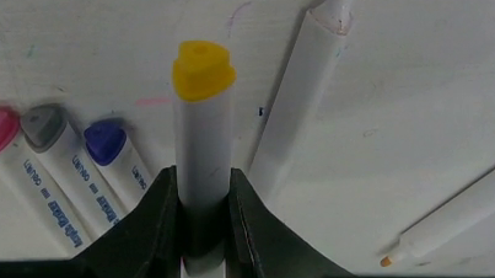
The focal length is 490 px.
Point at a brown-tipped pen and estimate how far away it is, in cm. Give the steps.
Position in the image: (311, 74)
Opposite edges: (286, 65), (326, 80)
Size in the image = √((326 − 286)² + (80 − 65)²) = 43 px
Real size ≈ 1.2 cm
Depth = focal length × real size ÷ size in the image = 490 × 1.2 ÷ 43 = 13.7 cm
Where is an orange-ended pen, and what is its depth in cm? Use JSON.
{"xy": [493, 197], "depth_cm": 20.0}
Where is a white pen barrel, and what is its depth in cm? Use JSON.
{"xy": [202, 148], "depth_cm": 10.1}
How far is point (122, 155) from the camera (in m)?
0.150
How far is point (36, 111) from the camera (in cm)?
13.9
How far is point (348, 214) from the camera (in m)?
0.207
